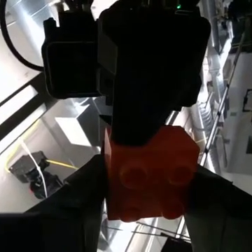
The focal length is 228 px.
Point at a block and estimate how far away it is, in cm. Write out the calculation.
Pixel: (150, 172)
Endpoints: (107, 175), (196, 172)
Size in pixels = √((196 − 107)² + (175 − 172)²) = 89 px
Actual size ≈ 3.2 cm
Distance = focal length × actual size / size in pixels = 228 × 3.2 / 89 = 8.2 cm
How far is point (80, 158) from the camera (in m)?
2.504
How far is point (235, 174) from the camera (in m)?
4.903
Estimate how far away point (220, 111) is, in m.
4.759
